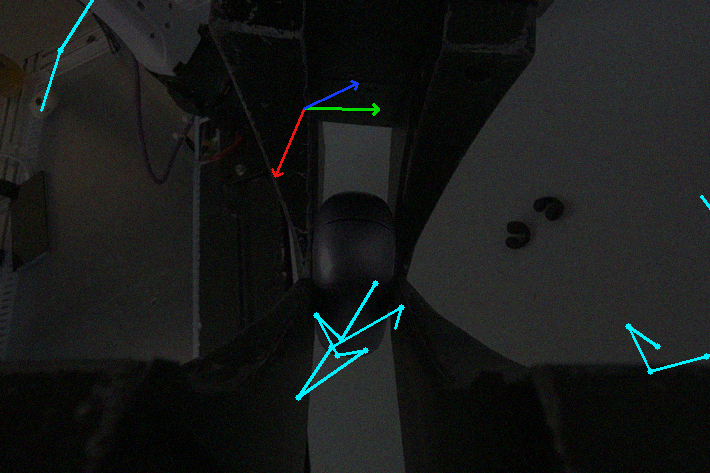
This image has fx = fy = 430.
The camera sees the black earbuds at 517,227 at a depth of 15.8 inches.
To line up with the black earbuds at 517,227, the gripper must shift right.
